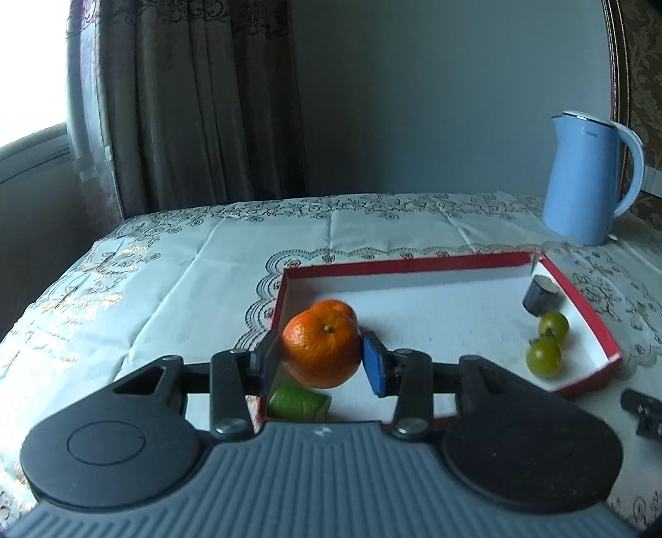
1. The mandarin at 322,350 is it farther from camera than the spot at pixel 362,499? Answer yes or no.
Yes.
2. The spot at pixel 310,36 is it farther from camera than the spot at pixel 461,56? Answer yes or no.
Yes.
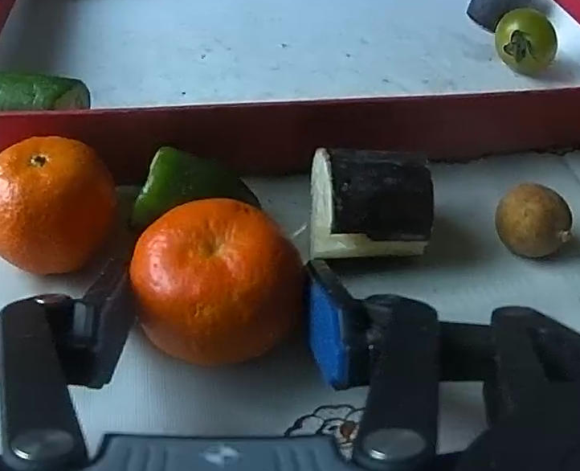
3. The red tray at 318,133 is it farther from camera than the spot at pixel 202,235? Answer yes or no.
Yes.
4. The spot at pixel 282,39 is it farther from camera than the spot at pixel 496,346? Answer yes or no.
Yes.
